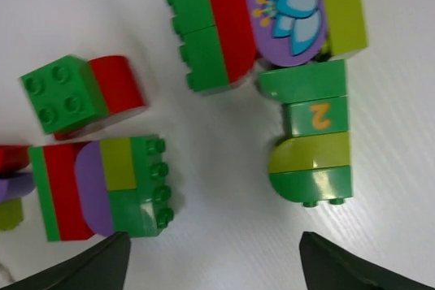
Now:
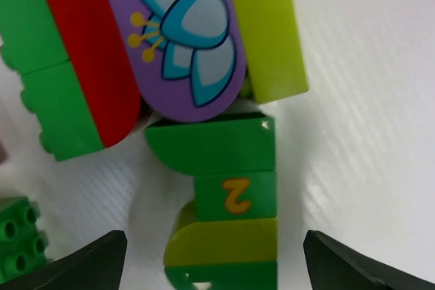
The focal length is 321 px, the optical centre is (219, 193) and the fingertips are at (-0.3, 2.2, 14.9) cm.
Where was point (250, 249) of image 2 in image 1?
[331, 157]
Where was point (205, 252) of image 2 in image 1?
[297, 160]
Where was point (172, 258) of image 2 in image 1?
[274, 166]
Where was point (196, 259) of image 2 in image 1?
[291, 166]
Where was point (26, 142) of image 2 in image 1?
[163, 93]
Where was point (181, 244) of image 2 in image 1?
[280, 155]
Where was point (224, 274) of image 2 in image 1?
[311, 178]
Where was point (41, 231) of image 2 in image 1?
[164, 162]
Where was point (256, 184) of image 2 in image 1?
[334, 107]
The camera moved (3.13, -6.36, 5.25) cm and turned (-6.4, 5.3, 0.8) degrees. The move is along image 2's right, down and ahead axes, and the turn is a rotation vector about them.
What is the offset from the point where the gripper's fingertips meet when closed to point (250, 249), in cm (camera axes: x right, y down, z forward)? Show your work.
Same point in image 1: (331, 157)
Lens distortion: small
Without the rotation = (331, 157) rotated by (6.4, -5.3, -0.8) degrees = (300, 120)
Shift in y = 120 - 249 = -129 px
Pixels from centre = 120 - 193 = -73 px
Depth = (focal length × move down - pixels from centre × move ahead) / shift = (321 × (-6.36) - (-73) × 5.25) / (-129) = (-2041.56 - (-383.25)) / (-129) = -1658.31 / (-129) = 12.9 cm
Right of the camera = (x - centre x) × depth / focal length = (250 - 219) × 12.9 / 321 = 1.2 cm
Down from the camera = (y - centre y) × depth / focal length = (249 - 193) × 12.9 / 321 = 2.3 cm
From the fingertips = (right, down, depth) - fingertips = (1.2, 2.3, 12.9) - (-0.3, 2.2, 14.9) = (1.5, 0.1, -2.0) cm
Would the fingertips close on that exact spot? maybe
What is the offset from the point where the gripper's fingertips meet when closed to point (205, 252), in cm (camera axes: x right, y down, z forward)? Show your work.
Same point in image 1: (297, 160)
Lens distortion: small
Without the rotation = (297, 160) rotated by (6.4, -5.3, -0.8) degrees = (267, 123)
Shift in y = 123 - 252 = -129 px
Pixels from centre = 123 - 193 = -70 px
Depth = (focal length × move down - pixels from centre × move ahead) / shift = (321 × (-6.36) - (-70) × 5.25) / (-129) = (-2041.56 - (-367.5)) / (-129) = -1674.06 / (-129) = 13.0 cm
Right of the camera = (x - centre x) × depth / focal length = (205 - 219) × 13.0 / 321 = -0.6 cm
Down from the camera = (y - centre y) × depth / focal length = (252 - 193) × 13.0 / 321 = 2.4 cm
From the fingertips = (right, down, depth) - fingertips = (-0.6, 2.4, 13.0) - (-0.3, 2.2, 14.9) = (-0.3, 0.2, -1.9) cm
Would the fingertips close on that exact spot? maybe
